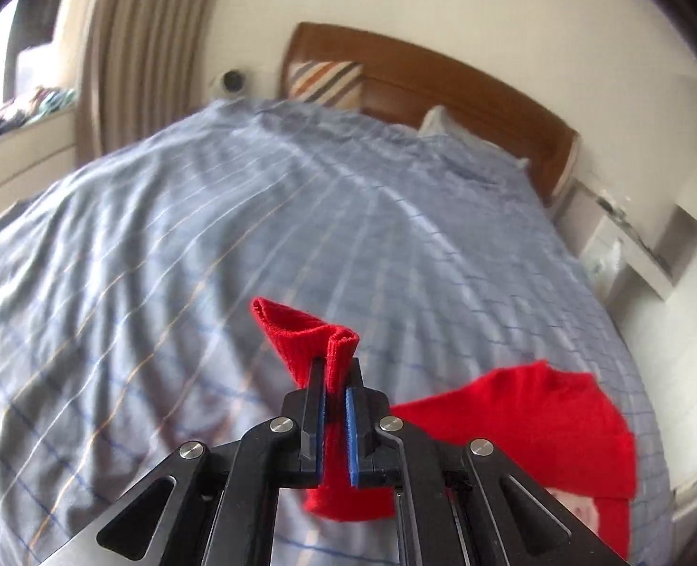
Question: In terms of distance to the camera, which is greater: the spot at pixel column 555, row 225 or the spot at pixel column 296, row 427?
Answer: spot at pixel column 555, row 225

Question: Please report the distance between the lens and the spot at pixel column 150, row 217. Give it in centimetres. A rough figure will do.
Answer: 35

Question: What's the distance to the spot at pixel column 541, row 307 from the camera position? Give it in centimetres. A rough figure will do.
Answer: 49

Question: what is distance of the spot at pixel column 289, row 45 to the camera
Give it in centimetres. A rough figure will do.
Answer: 122

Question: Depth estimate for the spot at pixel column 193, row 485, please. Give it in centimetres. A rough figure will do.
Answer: 5

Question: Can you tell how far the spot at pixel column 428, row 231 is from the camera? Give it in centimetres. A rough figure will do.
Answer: 57

